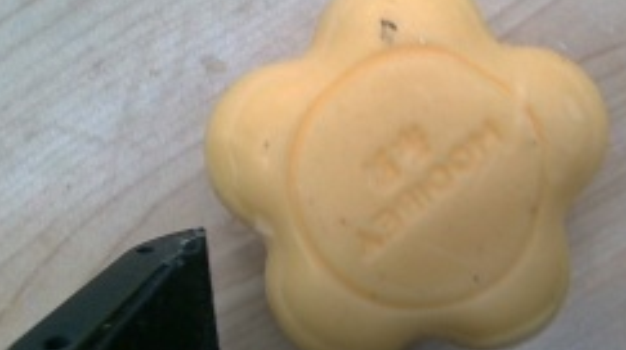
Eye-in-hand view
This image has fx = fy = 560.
**How wide is the orange flower-shaped soap bar, so I know how far to open the claw?**
5.8 cm

**i need the depth for the orange flower-shaped soap bar**
7.8 cm

